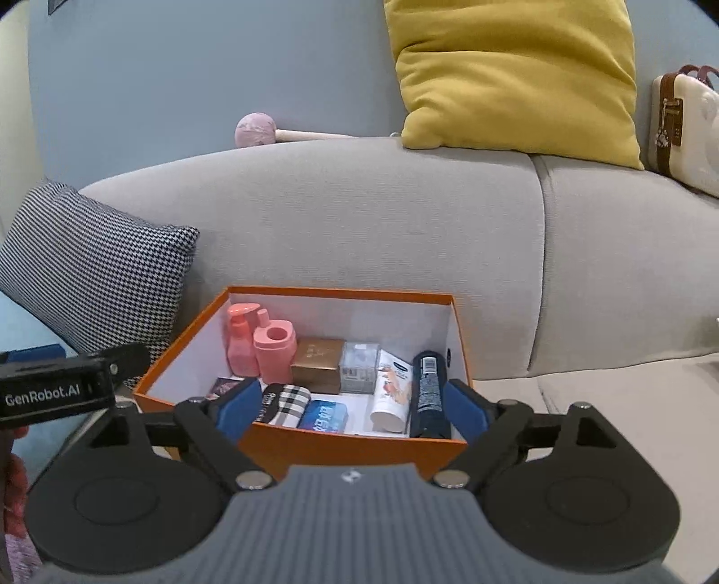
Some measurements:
Q1. Camera distance of the spot at pixel (582, 183)? Reply in plain English.
A1. 36.4 centimetres.

Q2. Depth estimate for the spot at pixel (399, 111), please. Reply in plain English.
A2. Around 45.7 centimetres.

Q3. Is the spot at pixel (446, 452) nearer to the camera than the spot at pixel (336, 326), or the other way round? Reply in plain English.
A3. The spot at pixel (446, 452) is in front.

Q4. Find the depth of the spot at pixel (177, 55). Reply in plain English.
A4. 41.1 centimetres or so.

Q5. Distance from the spot at pixel (582, 183) to the spot at pixel (336, 326)? Reply in plain English.
A5. Best guess: 38.7 centimetres.

